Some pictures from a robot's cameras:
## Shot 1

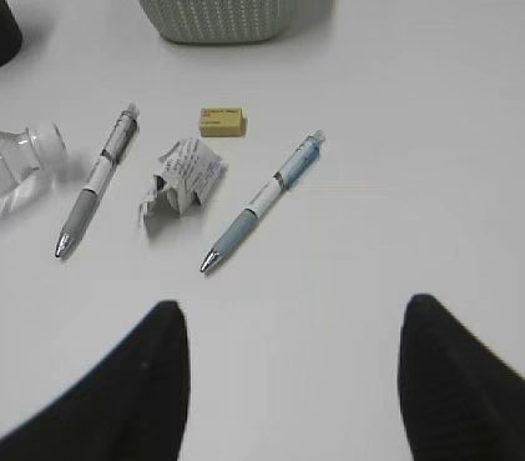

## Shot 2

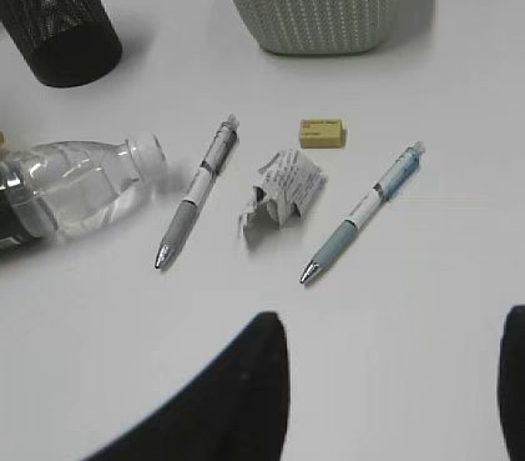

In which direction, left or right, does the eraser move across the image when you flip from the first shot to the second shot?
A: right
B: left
A: right

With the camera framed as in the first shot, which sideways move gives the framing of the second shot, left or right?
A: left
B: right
A: left

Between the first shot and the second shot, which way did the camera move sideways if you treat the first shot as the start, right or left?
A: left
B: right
A: left

